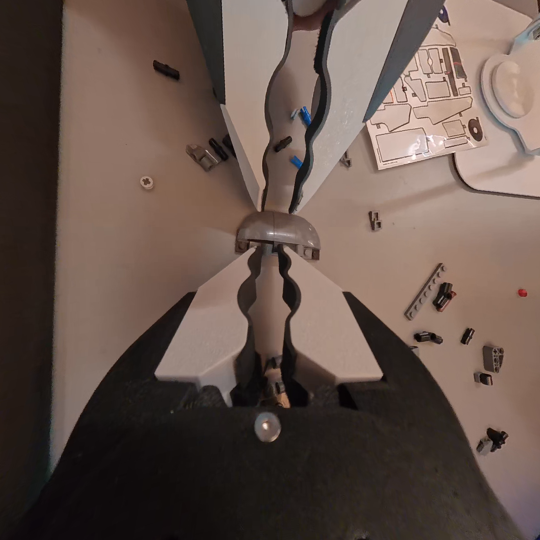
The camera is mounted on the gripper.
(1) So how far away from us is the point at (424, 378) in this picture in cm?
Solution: 6.3
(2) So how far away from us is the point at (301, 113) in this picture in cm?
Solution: 18.4
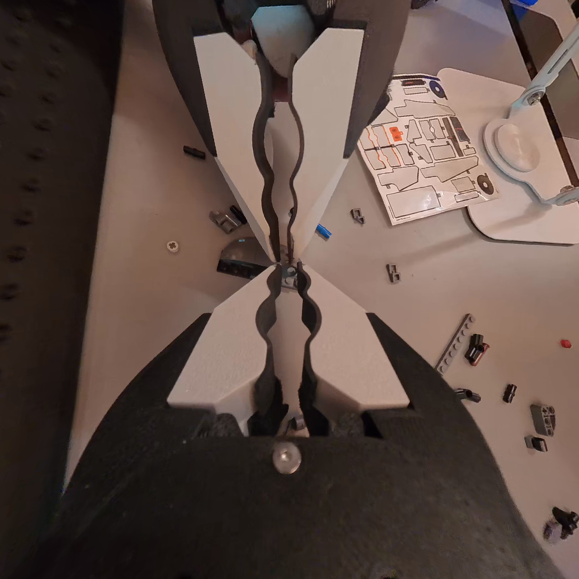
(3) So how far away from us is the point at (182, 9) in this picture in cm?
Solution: 8.9
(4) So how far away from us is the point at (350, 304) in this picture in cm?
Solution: 9.9
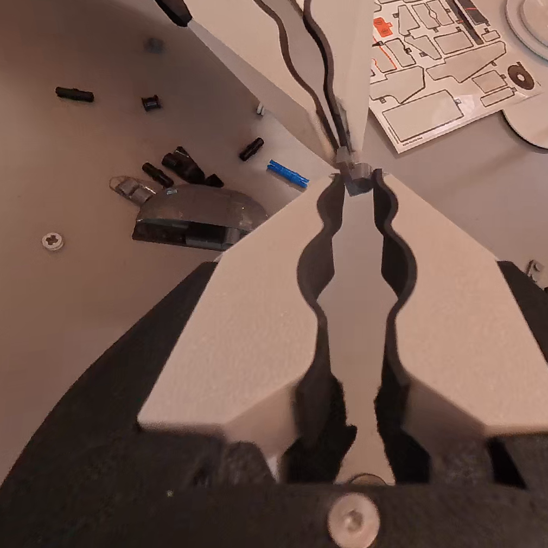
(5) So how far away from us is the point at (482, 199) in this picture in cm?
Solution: 25.2
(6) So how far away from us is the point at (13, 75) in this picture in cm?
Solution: 24.3
